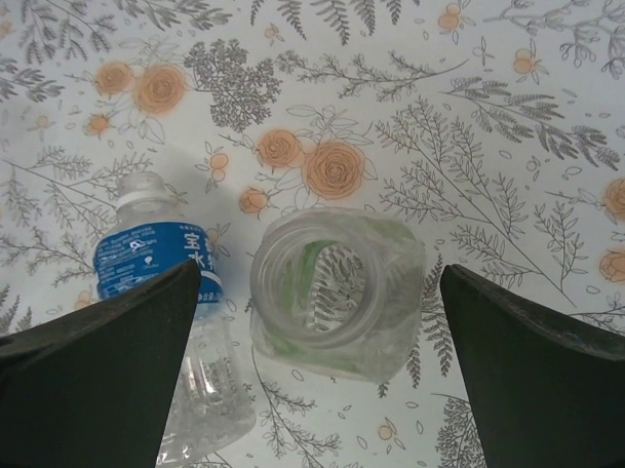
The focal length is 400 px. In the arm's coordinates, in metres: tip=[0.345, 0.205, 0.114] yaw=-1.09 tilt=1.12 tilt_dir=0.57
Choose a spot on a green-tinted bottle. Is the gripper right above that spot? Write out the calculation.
Green-tinted bottle: at (337, 284)
Where the gripper would land: (349, 291)
Error right in the picture ≈ -0.007 m
Error up in the picture ≈ 0.004 m
Picture right, in the arm's axes = (cos(yaw), sin(yaw)) = (cos(-1.09), sin(-1.09)) = (0.462, -0.887)
Picture up, in the arm's axes = (-sin(yaw), cos(yaw)) = (0.887, 0.462)
Move = error right × picture right + error up × picture up = -0.007 × (0.462, -0.887) + 0.004 × (0.887, 0.462) = (0.000, 0.008) m
New position = tip + move = (0.345, 0.205) + (0.000, 0.008) = (0.345, 0.213) m
Length of the move = √(0.000² + 0.008²) = 0.008 m
Lined up (within 0.02 m)? 0.008 < 0.02, so yes
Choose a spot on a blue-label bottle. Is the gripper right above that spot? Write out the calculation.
Blue-label bottle: at (158, 250)
Where the gripper would land: (349, 291)
Error right in the picture ≈ -0.091 m
Error up in the picture ≈ 0.016 m
Picture right, in the arm's axes = (cos(yaw), sin(yaw)) = (cos(-1.09), sin(-1.09)) = (0.462, -0.887)
Picture up, in the arm's axes = (-sin(yaw), cos(yaw)) = (0.887, 0.462)
Move = error right × picture right + error up × picture up = -0.091 × (0.462, -0.887) + 0.016 × (0.887, 0.462) = (-0.028, 0.088) m
New position = tip + move = (0.345, 0.205) + (-0.028, 0.088) = (0.317, 0.293) m
Length of the move = √((-0.028)² + 0.088²) = 0.092 m
Lined up (within 0.02 m)? 0.092 ≥ 0.02, so no
